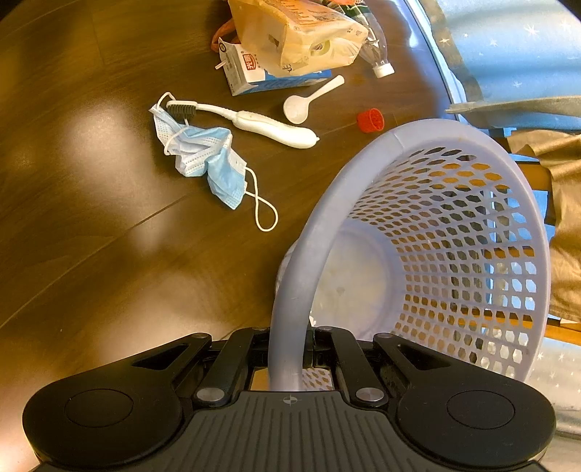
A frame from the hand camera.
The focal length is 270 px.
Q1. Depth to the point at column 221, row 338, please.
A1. 270 millimeters

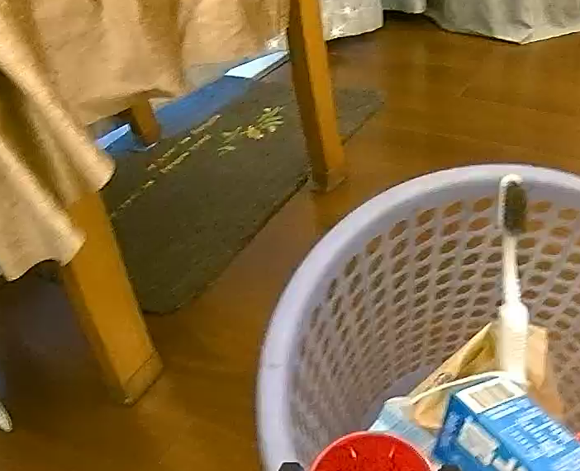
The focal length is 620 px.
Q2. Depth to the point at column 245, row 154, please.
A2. 888 millimeters

